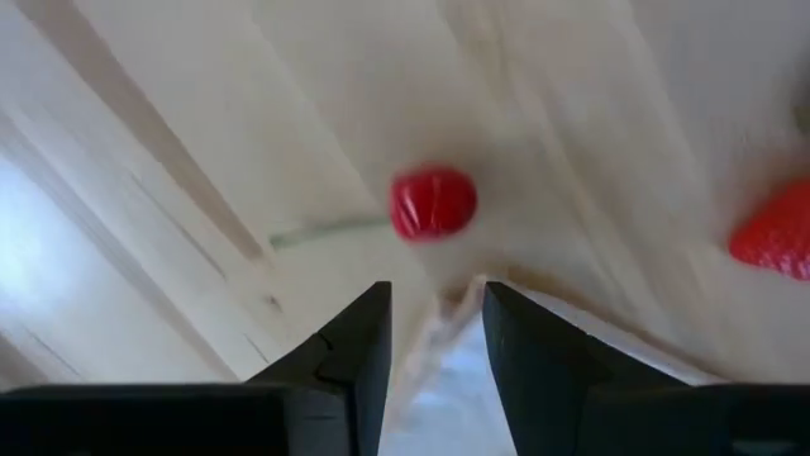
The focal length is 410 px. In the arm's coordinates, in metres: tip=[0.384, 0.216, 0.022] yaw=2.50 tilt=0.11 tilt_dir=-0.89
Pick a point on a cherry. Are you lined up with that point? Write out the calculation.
Cherry: pixel (432, 202)
Going straight down, the gripper lands at: (448, 255)
Gap right in the image ≈ -0.005 m
Gap up in the image ≈ 0.022 m
Image right, in the arm's axes = (cos(yaw), sin(yaw)) = (cos(2.50), sin(2.50)) = (-0.801, 0.598)
Image up, in the arm's axes = (-sin(yaw), cos(yaw)) = (-0.598, -0.801)
Move = gap right × image right + gap up × image up = -0.005 × (-0.801, 0.598) + 0.022 × (-0.598, -0.801) = (-0.009, -0.021) m
New position = tip + move = (0.384, 0.216) + (-0.009, -0.021) = (0.375, 0.195) m
Distance to move = √((-0.009)² + (-0.021)²) = 0.023 m
Lined up (within 0.02 m)? 0.023 ≥ 0.02, so no
